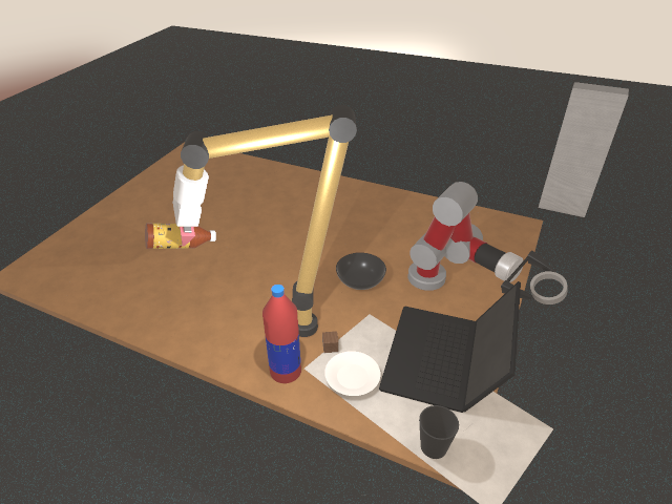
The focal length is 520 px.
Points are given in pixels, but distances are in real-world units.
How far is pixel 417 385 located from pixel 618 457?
3.542ft

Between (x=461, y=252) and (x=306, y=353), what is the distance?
567 millimetres

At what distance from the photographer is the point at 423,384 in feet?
4.604

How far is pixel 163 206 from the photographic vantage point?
209.5cm

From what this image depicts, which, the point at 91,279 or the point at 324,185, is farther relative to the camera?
the point at 91,279

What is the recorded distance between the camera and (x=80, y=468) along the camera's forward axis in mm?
1910

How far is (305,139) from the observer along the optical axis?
1.153 meters

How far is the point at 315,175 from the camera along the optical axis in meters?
2.273

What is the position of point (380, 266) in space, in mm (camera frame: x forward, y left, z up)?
(1743, -147, -47)

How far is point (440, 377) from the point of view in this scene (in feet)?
4.667

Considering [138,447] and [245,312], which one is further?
[138,447]

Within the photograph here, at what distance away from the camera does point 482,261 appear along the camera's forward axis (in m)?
1.593

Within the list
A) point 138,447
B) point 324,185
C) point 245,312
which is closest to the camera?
point 324,185

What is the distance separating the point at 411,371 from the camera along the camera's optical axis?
4.723 feet

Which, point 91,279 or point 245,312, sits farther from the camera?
point 91,279

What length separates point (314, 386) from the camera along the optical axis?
55.55 inches

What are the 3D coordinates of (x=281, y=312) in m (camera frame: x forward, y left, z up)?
(1.268, 0.132, -0.147)

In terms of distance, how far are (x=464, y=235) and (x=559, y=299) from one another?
31.3 cm

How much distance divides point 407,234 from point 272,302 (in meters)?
0.815

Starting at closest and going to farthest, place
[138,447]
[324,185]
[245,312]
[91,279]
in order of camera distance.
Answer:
[324,185]
[245,312]
[91,279]
[138,447]

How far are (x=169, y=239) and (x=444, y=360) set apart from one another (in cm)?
81.0

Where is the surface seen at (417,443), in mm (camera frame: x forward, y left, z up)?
(1284, -197, -465)

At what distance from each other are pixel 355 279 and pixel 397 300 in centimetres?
16.1
